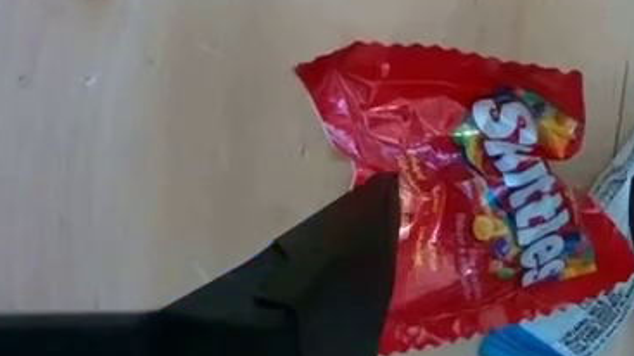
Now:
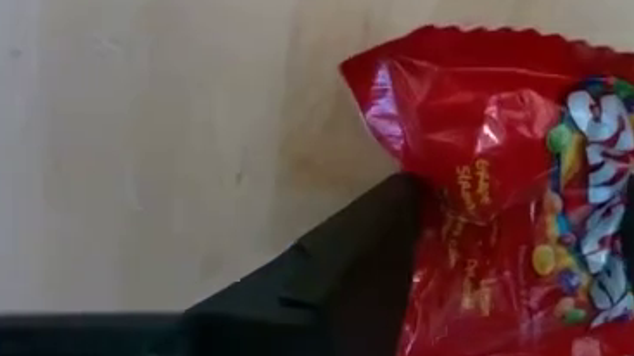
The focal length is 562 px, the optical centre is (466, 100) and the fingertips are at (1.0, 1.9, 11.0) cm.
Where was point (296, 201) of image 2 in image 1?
[339, 169]
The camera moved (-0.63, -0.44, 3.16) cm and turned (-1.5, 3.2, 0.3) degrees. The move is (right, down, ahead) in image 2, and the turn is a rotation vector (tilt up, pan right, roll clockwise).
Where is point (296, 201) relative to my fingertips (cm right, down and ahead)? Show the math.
Match in image 1: (339, 169)
Lens distortion: small
Corrected for the turn = (339, 169) rotated by (1.5, -3.2, -0.3) degrees = (306, 156)
Shift in y = 156 - 201 = -45 px
Pixels from centre = 156 - 100 = 56 px
Depth = (focal length * move down - pixels from centre * move ahead) / shift = (562 * (-0.44) - 56 * 3.16) / (-45) = (-247.28 - 176.96) / (-45) = -424.24 / (-45) = 9.4 cm
Right of the camera = (x - centre x) * depth / focal length = (296 - 466) * 9.4 / 562 = -2.8 cm
Down from the camera = (y - centre y) * depth / focal length = (201 - 100) * 9.4 / 562 = 1.7 cm
From the fingertips = (right, down, depth) - fingertips = (-2.8, 1.7, 9.4) - (1.0, 1.9, 11.0) = (-3.8, -0.2, -1.6) cm
Is that point where the fingertips would close? maybe
